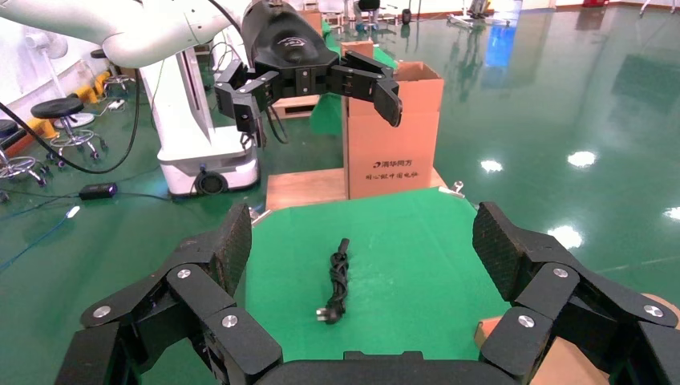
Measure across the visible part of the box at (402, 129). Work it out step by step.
Physical size: about 43.8 cm
Endpoints: (343, 131), (437, 128)
Size in pixels = sqrt((437 - 343)^2 + (131 - 128)^2) = 94 px
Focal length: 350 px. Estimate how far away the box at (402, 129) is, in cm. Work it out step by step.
Depth = focal length * physical size / size in pixels = 350 * 43.8 / 94 = 163.1 cm
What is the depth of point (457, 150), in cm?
262.3
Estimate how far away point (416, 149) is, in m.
1.68
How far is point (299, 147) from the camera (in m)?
2.91
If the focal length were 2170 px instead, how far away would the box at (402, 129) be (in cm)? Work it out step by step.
Depth = focal length * physical size / size in pixels = 2170 * 43.8 / 94 = 1011.1 cm
